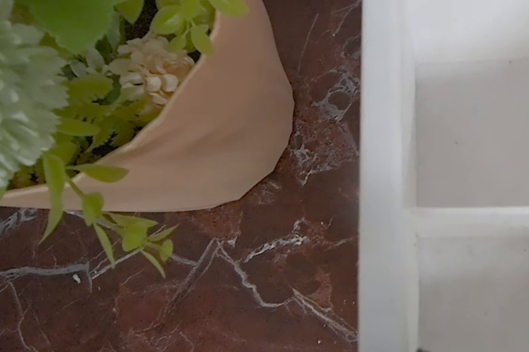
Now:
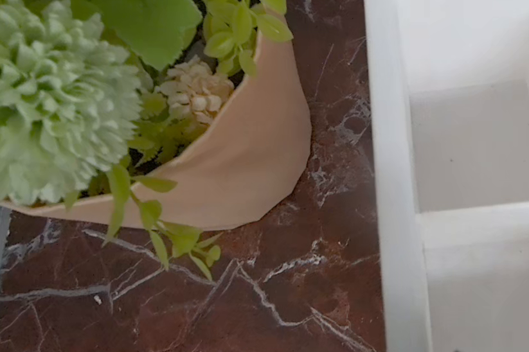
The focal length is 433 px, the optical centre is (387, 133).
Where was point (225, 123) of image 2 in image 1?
[180, 105]
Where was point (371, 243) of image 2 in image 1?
[354, 223]
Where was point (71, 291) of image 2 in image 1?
[50, 270]
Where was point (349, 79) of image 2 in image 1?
[334, 52]
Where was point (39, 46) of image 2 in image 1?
out of view
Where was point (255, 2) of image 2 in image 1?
out of view
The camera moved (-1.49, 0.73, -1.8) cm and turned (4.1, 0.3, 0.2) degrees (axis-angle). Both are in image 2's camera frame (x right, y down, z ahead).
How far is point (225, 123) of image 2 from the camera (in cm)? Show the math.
Same point in image 1: (180, 105)
Lens distortion: small
Corrected for the turn = (180, 105) rotated by (-4.1, -0.3, -0.2) degrees = (178, 137)
Shift in x = 178 - 225 = -47 px
Pixels from centre = 178 - 387 = -209 px
Depth = (focal length * move right - pixels from centre * move ahead) / shift = (433 * (-1.49) - (-209) * (-1.8)) / (-47) = (-645.17 - 376.2) / (-47) = -1021.37 / (-47) = 21.7 cm
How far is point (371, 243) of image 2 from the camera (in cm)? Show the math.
Same point in image 1: (354, 223)
Lens distortion: small, but non-square pixels can throw off triangulation
Estimated depth ~ 36.9 cm
